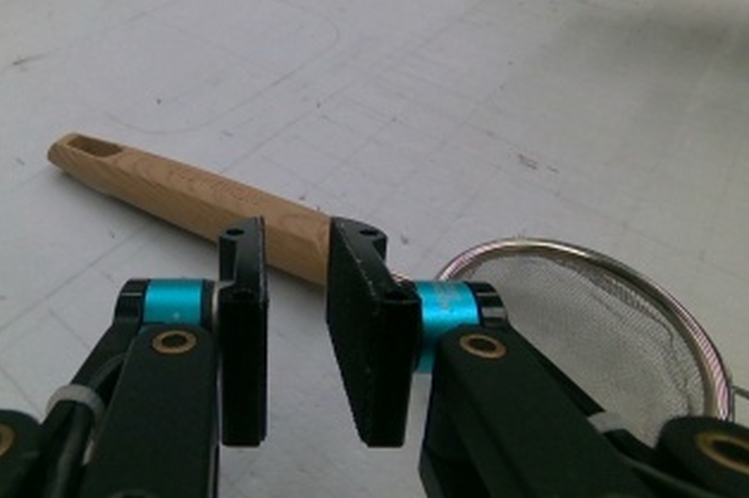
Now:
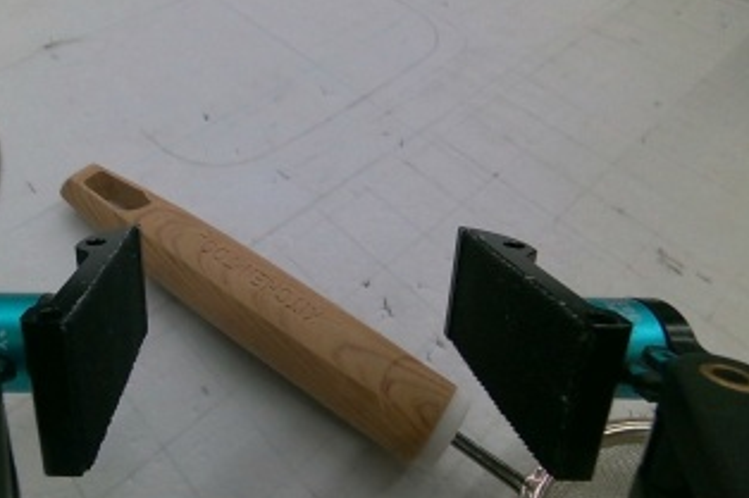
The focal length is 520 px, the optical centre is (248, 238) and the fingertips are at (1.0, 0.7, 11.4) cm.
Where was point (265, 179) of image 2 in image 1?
[213, 138]
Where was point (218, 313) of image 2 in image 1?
[186, 214]
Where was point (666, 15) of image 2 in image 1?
[512, 6]
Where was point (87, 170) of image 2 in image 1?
[67, 137]
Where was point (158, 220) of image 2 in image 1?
[132, 159]
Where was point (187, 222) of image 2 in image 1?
[156, 159]
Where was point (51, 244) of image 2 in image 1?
[44, 196]
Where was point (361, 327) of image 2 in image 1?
[298, 206]
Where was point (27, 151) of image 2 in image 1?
[12, 136]
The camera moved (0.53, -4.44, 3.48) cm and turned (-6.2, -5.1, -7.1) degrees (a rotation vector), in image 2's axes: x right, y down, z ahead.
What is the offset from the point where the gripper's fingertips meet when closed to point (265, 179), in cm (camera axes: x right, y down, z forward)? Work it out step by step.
Match in image 1: (213, 138)
Lens distortion: small
Without the rotation = (213, 138) rotated by (6.2, 5.1, 7.1) degrees = (275, 78)
Disparity in y = 78 − 179 = -101 px
Pixels from centre = 78 − 238 = -160 px
Depth = (focal length × move down − pixels from centre × move ahead) / disparity = (520 × (-4.44) − (-160) × 3.48) / (-101) = (-2308.8 − (-556.8)) / (-101) = -1752 / (-101) = 17.3 cm
Right of the camera = (x − centre x) × depth / focal length = (265 − 248) × 17.3 / 520 = 0.6 cm
Down from the camera = (y − centre y) × depth / focal length = (179 − 238) × 17.3 / 520 = -2.0 cm
From the fingertips = (right, down, depth) − fingertips = (0.6, -2.0, 17.3) − (1.0, 0.7, 11.4) = (-0.4, -2.7, 5.9) cm
Between the fingers? no
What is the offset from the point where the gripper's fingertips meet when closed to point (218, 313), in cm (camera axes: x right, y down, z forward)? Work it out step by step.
Match in image 1: (186, 214)
Lens distortion: small
Without the rotation = (186, 214) rotated by (6.2, 5.1, 7.1) degrees = (239, 153)
Disparity in y = 153 − 313 = -160 px
Pixels from centre = 153 − 238 = -85 px
Depth = (focal length × move down − pixels from centre × move ahead) / disparity = (520 × (-4.44) − (-85) × 3.48) / (-160) = (-2308.8 − (-295.8)) / (-160) = -2013 / (-160) = 12.6 cm
Right of the camera = (x − centre x) × depth / focal length = (218 − 248) × 12.6 / 520 = -0.7 cm
Down from the camera = (y − centre y) × depth / focal length = (313 − 238) × 12.6 / 520 = 1.8 cm
From the fingertips = (right, down, depth) − fingertips = (-0.7, 1.8, 12.6) − (1.0, 0.7, 11.4) = (-1.7, 1.1, 1.2) cm
Between the fingers? maybe
